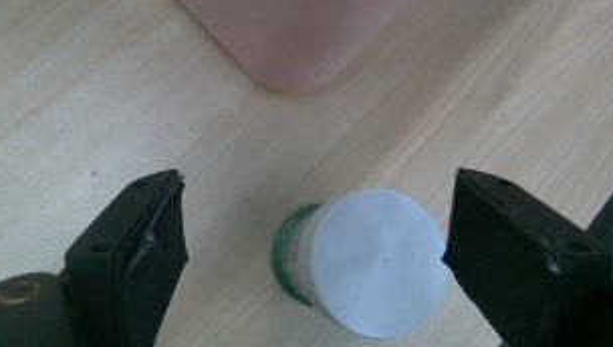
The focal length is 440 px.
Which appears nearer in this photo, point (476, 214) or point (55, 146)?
point (476, 214)

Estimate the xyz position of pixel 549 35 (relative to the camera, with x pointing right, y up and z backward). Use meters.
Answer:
(0.118, 0.068, -0.222)

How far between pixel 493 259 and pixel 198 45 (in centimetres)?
13.3

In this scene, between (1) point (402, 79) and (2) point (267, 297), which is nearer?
(2) point (267, 297)

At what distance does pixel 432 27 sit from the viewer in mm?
203

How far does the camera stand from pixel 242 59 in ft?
0.543

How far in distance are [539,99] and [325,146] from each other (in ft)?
0.361

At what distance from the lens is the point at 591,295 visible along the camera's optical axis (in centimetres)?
7.1

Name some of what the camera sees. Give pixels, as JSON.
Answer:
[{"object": "green band", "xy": [285, 259]}]

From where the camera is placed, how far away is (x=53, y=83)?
0.502 ft

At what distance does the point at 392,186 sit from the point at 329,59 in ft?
0.214

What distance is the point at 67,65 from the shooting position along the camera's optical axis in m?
0.155

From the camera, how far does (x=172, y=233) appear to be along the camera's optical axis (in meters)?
0.091

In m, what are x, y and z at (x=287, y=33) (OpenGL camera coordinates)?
(-0.006, 0.043, -0.133)

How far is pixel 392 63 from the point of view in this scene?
194mm

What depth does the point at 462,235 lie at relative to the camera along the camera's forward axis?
0.318 ft

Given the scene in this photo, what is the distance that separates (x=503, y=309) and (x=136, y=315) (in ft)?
0.217

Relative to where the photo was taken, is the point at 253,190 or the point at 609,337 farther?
the point at 253,190
